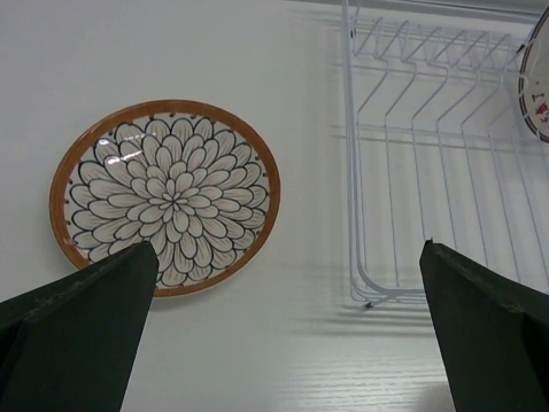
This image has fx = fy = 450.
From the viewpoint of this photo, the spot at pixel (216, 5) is 23.2 inches away.
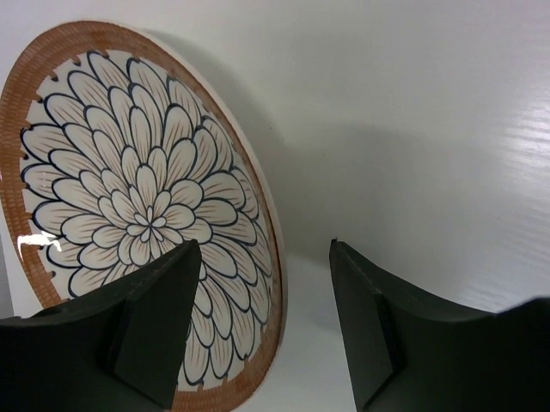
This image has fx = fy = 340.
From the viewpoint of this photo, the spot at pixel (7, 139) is 7.5 inches away.
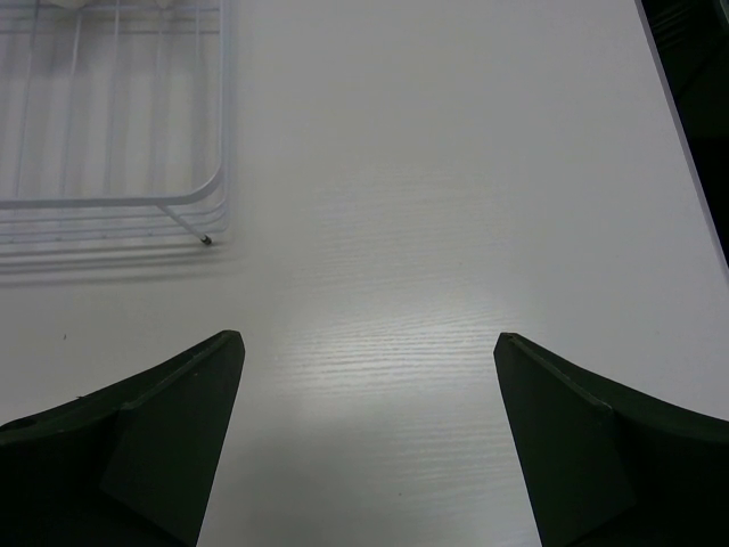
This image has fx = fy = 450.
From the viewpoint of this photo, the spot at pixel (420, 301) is 13.0 inches away.
